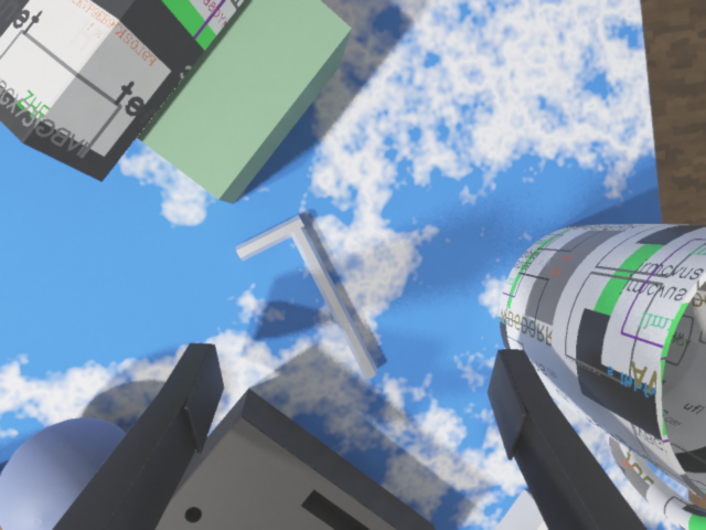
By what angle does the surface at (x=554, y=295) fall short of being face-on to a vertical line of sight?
90°
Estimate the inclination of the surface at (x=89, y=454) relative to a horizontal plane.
62°
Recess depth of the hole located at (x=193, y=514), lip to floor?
0.5 centimeters
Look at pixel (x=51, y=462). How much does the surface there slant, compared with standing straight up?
41°
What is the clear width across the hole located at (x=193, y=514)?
0.6 centimeters
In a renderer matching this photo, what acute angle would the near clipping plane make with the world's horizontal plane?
10°
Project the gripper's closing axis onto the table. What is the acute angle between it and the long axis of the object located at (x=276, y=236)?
62°
